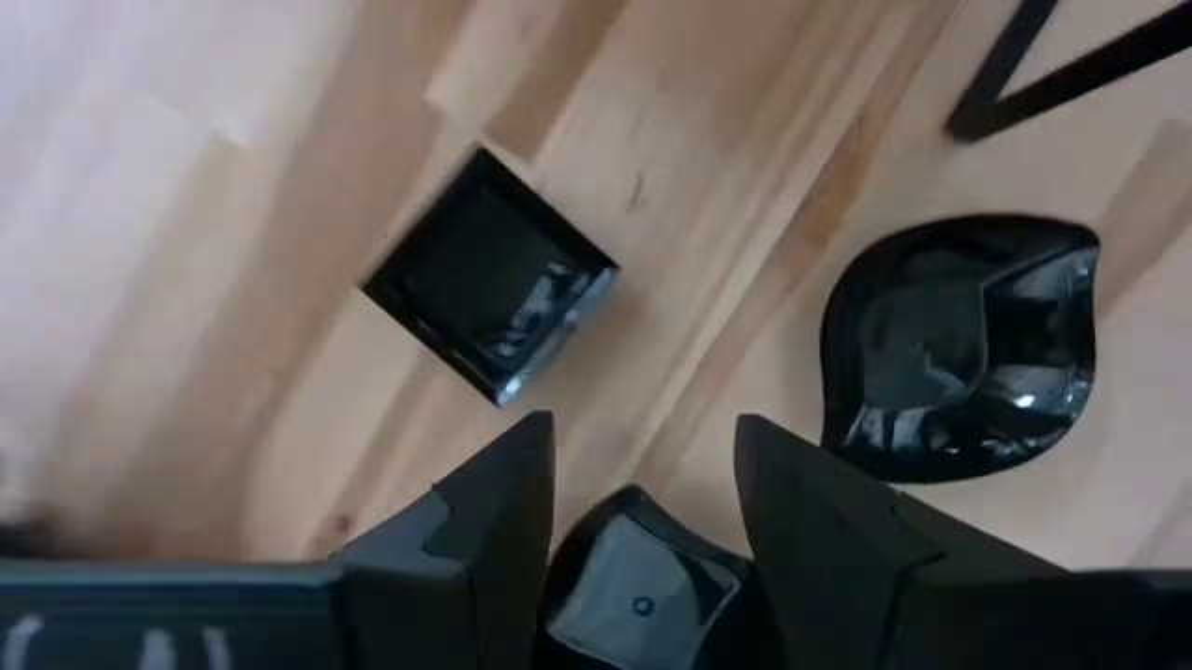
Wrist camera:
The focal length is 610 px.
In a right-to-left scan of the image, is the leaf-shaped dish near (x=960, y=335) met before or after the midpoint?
before
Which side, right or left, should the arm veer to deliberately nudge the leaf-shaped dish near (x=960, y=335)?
right
